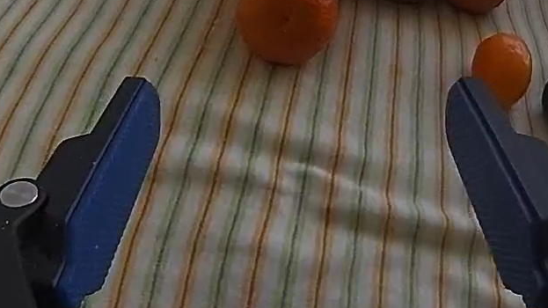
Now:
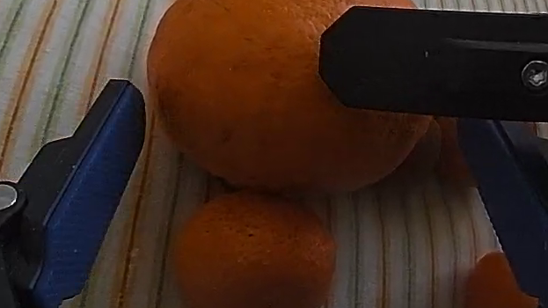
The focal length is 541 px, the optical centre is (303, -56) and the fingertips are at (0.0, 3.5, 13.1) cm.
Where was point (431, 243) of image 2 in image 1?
[441, 42]
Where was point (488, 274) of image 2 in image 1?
[491, 49]
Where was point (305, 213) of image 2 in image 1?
out of view
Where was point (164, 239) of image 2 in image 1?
[236, 11]
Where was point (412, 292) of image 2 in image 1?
[422, 67]
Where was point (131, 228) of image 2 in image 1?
[216, 8]
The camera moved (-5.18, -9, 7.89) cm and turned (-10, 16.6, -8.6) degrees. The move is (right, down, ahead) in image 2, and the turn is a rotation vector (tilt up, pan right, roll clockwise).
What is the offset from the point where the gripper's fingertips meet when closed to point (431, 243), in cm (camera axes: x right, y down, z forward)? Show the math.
In image 1: (441, 42)
Lens distortion: too large to triangulate
Depth ≈ 14.8 cm
Right of the camera ≈ 4.0 cm
Down from the camera ≈ 9.4 cm
Offset = (right, down, depth) - fingertips = (4.0, 9.4, 14.8) - (0.0, 3.5, 13.1) = (4.0, 5.9, 1.7) cm
Between the fingers? no
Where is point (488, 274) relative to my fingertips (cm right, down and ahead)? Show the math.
In image 1: (491, 49)
Lens distortion: too large to triangulate
Depth ≈ 13.3 cm
Right of the camera ≈ 5.5 cm
Down from the camera ≈ 9.8 cm
Offset = (right, down, depth) - fingertips = (5.5, 9.8, 13.3) - (0.0, 3.5, 13.1) = (5.5, 6.3, 0.2) cm
Between the fingers? no
